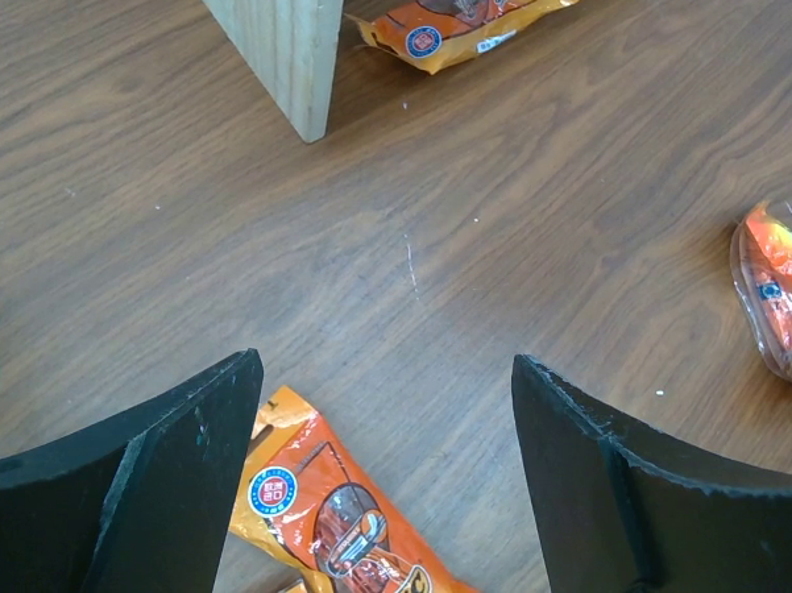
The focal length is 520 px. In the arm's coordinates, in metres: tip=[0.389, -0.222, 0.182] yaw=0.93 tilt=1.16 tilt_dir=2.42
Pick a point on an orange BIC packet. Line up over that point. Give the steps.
Orange BIC packet: at (309, 506)
Spot straight below the gripper: (341, 406)
Offset right in the image ≈ -0.016 m
Offset up in the image ≈ -0.052 m
Image right, in the arm's axes = (cos(yaw), sin(yaw)) = (cos(0.93), sin(0.93)) = (0.598, 0.802)
Image up, in the arm's axes = (-sin(yaw), cos(yaw)) = (-0.802, 0.598)
Move = offset right * image right + offset up * image up = -0.016 * (0.598, 0.802) + (-0.052) * (-0.802, 0.598) = (0.032, -0.044) m
Target = tip + move = (0.389, -0.222) + (0.032, -0.044) = (0.421, -0.266) m
Distance to move = sqrt(0.032^2 + (-0.044)^2) = 0.054 m
Lined up to begin with (within 0.02 m)? 0.054 >= 0.02, so no
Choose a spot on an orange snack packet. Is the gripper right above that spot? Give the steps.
Orange snack packet: at (778, 270)
Spot straight below the gripper: (341, 406)
Offset right in the image ≈ 0.307 m
Offset up in the image ≈ 0.097 m
Image right, in the arm's axes = (cos(yaw), sin(yaw)) = (cos(0.93), sin(0.93)) = (0.598, 0.802)
Image up, in the arm's axes = (-sin(yaw), cos(yaw)) = (-0.802, 0.598)
Move = offset right * image right + offset up * image up = 0.307 * (0.598, 0.802) + 0.097 * (-0.802, 0.598) = (0.106, 0.304) m
Target = tip + move = (0.389, -0.222) + (0.106, 0.304) = (0.495, 0.082) m
Distance to move = sqrt(0.106^2 + 0.304^2) = 0.322 m
Lined up (within 0.02 m)? 0.322 >= 0.02, so no
